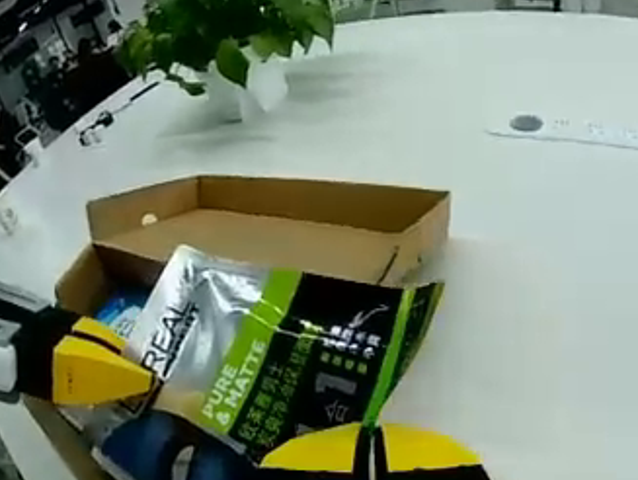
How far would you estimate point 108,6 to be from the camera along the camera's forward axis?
4.975 metres

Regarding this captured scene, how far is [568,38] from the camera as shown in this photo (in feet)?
1.961

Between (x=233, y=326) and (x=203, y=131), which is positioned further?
(x=203, y=131)

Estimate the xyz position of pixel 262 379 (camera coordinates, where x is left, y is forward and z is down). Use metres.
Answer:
(0.023, 0.151, 0.053)

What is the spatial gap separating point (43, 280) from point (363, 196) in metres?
0.525

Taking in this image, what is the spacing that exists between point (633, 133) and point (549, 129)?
10.4cm

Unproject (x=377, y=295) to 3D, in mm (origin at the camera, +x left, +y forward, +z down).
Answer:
(-22, 151, 21)

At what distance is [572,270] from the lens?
0.271 metres

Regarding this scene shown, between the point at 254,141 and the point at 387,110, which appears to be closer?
the point at 387,110

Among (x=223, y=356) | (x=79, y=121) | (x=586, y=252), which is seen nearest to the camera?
(x=223, y=356)

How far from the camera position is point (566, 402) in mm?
204

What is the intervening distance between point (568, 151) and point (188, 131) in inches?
26.08

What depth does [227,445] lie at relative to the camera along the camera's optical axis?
0.143 m

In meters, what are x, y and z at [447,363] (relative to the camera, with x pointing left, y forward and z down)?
(-0.085, 0.257, 0.083)

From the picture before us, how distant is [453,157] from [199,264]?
32.0cm

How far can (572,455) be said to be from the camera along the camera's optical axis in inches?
7.06

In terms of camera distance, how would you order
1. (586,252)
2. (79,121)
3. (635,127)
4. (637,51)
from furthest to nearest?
(79,121), (637,51), (635,127), (586,252)

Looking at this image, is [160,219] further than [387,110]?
No

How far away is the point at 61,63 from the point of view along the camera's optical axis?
4917 millimetres

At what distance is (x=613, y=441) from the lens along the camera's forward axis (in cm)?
17.3

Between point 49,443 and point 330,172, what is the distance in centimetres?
43.3

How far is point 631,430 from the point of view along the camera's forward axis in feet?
0.564

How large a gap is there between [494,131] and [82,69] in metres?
3.456
